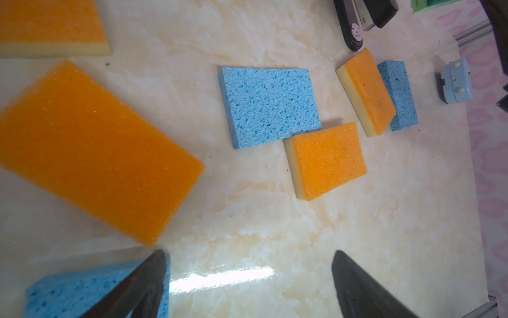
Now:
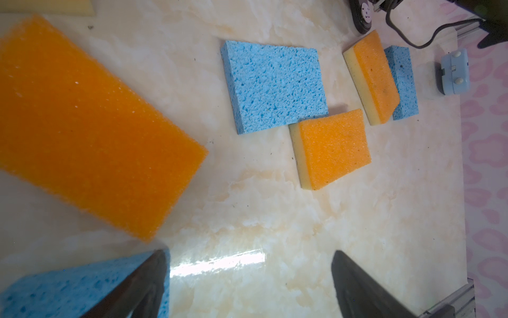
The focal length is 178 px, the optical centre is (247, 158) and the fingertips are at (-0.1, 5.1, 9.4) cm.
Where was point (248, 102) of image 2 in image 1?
[243, 121]
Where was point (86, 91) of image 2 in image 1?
[102, 118]
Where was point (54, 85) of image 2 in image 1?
[77, 114]
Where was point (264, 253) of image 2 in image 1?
[260, 262]
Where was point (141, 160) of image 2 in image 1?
[146, 175]
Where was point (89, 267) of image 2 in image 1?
[100, 269]
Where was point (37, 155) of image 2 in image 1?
[61, 172]
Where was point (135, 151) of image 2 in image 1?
[140, 167]
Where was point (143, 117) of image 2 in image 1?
[148, 138]
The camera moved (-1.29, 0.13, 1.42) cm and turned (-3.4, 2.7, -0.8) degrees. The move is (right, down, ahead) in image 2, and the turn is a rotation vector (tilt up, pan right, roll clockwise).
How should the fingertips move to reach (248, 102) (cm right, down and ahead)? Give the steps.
In image 1: (243, 121)
Lens distortion: small
Corrected for the turn = (243, 121) rotated by (3.4, -2.7, 0.8) degrees = (235, 110)
Disparity in x = 235 - 248 = -13 px
Pixels from centre = 235 - 247 = -12 px
Depth = (focal length × move right - pixels from centre × move ahead) / disparity = (178 × (-1.29) - (-12) × 1.42) / (-13) = (-229.62 - (-17.04)) / (-13) = -212.58 / (-13) = 16.4 cm
Right of the camera ≈ 0.1 cm
Down from the camera ≈ -4.8 cm
From the fingertips = (right, down, depth) - fingertips = (0.1, -4.8, 16.4) - (-0.1, 5.1, 9.4) = (0.2, -9.9, 7.0) cm
Is that point where the fingertips would close? no
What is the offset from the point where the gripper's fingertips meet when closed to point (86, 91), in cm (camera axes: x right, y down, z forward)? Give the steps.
In image 1: (102, 118)
Lens distortion: small, but non-square pixels can throw off triangulation
Estimated depth ≈ 10.1 cm
Right of the camera ≈ -9.2 cm
Down from the camera ≈ -3.6 cm
From the fingertips = (right, down, depth) - fingertips = (-9.2, -3.6, 10.1) - (-0.1, 5.1, 9.4) = (-9.1, -8.7, 0.7) cm
Is that point where the fingertips would close? no
